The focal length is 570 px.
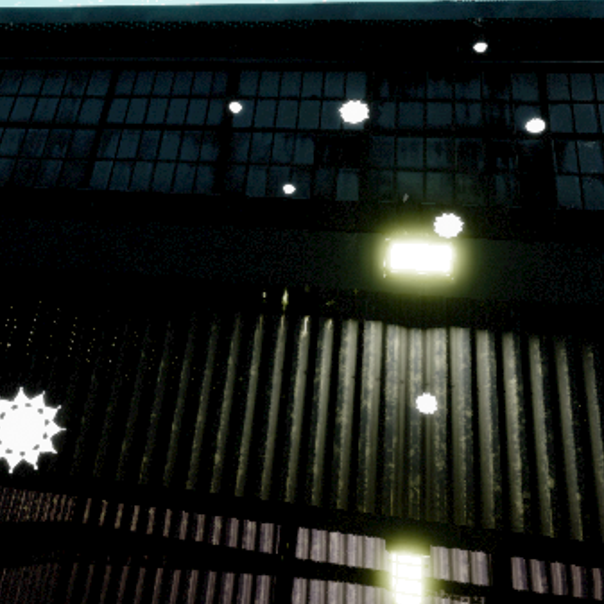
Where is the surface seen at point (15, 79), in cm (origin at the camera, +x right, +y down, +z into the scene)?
(-287, -222, 537)

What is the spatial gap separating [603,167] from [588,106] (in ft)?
1.96

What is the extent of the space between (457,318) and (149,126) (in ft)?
10.4

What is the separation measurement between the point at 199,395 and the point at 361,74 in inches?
126

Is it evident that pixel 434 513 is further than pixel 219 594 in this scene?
No

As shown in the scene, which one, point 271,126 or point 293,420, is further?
point 271,126

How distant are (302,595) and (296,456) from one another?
225cm

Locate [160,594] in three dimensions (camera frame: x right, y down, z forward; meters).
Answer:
(-1.35, 2.73, 5.50)

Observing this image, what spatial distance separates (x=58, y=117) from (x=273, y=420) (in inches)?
139

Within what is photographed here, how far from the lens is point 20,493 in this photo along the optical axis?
476 cm

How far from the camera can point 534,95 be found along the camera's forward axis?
16.3 feet

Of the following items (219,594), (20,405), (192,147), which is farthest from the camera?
(219,594)

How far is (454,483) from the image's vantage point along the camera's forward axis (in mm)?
3819

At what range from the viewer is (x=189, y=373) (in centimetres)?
413

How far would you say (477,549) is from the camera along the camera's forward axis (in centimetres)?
323

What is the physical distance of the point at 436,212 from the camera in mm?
4466

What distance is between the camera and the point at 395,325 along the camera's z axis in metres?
4.18

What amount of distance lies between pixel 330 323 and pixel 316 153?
1.58m

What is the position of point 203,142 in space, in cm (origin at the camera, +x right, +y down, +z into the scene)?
(-89, -143, 499)

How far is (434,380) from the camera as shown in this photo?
159 inches

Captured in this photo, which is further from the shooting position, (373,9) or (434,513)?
(373,9)

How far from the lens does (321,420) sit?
3985 mm

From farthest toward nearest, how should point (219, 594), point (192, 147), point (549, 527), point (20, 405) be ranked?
point (219, 594)
point (192, 147)
point (549, 527)
point (20, 405)
